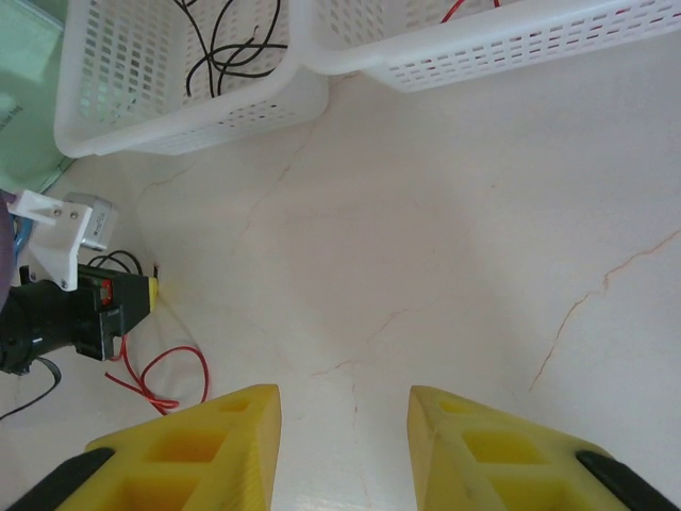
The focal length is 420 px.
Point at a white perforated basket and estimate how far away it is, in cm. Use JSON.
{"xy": [394, 39], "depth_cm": 22.4}
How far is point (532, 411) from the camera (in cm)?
26.0
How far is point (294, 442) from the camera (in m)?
0.330
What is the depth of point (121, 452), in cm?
6.3
